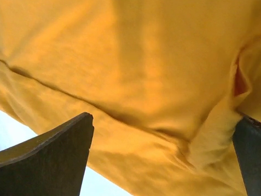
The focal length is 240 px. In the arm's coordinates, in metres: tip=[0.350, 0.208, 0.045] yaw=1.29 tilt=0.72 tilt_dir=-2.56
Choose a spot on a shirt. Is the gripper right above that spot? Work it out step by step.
Shirt: pixel (147, 39)
Spot straight below the gripper: (184, 97)
Offset right in the picture ≈ -0.031 m
Offset up in the picture ≈ 0.040 m
Picture right, in the arm's axes = (cos(yaw), sin(yaw)) = (cos(1.29), sin(1.29)) = (0.277, 0.961)
Picture up, in the arm's axes = (-sin(yaw), cos(yaw)) = (-0.961, 0.277)
Move = offset right * picture right + offset up * picture up = -0.031 * (0.277, 0.961) + 0.040 * (-0.961, 0.277) = (-0.047, -0.019) m
Goal = tip + move = (0.350, 0.208) + (-0.047, -0.019) = (0.303, 0.189) m
Distance to move = sqrt((-0.047)^2 + (-0.019)^2) = 0.051 m
Lined up (within 0.02 m)? 0.051 >= 0.02, so no
